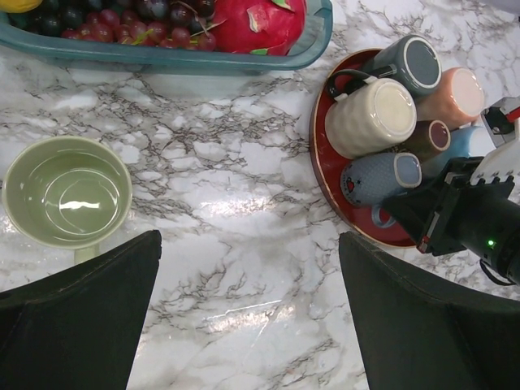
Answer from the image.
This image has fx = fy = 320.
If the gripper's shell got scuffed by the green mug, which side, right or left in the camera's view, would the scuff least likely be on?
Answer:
right
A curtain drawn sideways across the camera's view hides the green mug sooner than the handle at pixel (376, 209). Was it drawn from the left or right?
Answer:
left
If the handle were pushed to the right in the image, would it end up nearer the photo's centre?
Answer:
no
